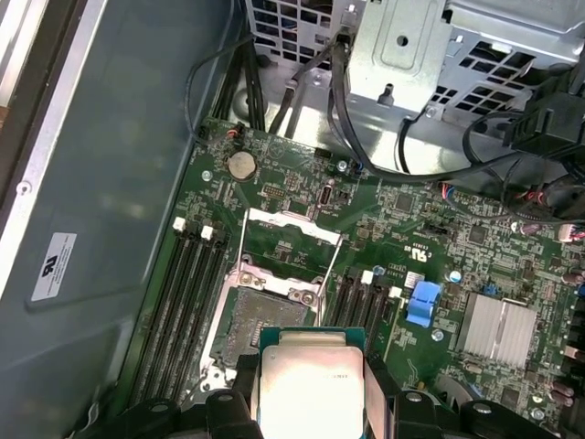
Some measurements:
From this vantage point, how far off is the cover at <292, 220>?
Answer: 267mm
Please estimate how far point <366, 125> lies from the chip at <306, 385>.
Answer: 207mm
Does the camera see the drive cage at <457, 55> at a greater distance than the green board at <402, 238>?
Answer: no
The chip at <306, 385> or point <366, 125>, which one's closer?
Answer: the chip at <306, 385>
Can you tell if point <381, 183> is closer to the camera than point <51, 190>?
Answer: no
